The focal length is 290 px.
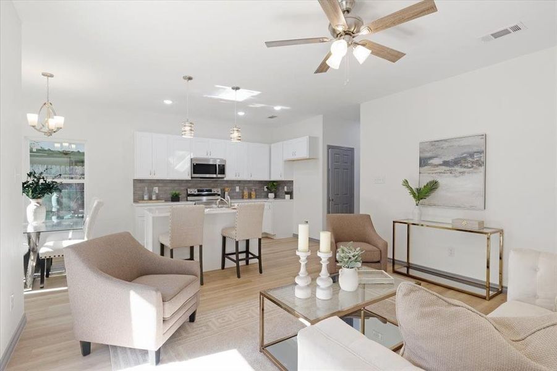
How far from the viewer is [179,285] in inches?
93.0

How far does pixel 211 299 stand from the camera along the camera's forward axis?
10.7 feet

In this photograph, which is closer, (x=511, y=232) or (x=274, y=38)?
(x=274, y=38)

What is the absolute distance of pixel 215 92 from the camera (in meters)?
4.63

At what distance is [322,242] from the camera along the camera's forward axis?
2125mm

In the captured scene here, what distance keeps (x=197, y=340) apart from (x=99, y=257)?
3.43ft

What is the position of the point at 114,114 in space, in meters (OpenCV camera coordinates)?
(-3.19, -1.39, 5.59)

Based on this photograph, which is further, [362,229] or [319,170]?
[319,170]

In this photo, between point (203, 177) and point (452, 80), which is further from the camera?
point (203, 177)

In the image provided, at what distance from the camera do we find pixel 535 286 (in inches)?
77.3

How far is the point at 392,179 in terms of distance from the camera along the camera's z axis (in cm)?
472

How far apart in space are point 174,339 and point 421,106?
435cm

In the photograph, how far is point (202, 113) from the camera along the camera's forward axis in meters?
6.04

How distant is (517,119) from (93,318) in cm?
468

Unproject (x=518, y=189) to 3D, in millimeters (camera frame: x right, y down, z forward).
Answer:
(2810, 47, 3363)

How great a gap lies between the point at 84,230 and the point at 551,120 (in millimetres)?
5848

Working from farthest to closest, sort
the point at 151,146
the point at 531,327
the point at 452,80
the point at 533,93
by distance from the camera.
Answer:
the point at 151,146 → the point at 452,80 → the point at 533,93 → the point at 531,327

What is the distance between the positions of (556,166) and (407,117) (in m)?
1.92

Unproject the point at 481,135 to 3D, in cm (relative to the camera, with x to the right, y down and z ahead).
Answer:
(258, -64, 366)

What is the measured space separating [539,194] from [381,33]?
2510 mm

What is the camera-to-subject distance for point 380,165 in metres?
4.93

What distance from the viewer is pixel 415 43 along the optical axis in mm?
2988

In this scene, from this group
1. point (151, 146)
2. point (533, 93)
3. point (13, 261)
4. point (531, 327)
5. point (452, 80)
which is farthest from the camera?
point (151, 146)
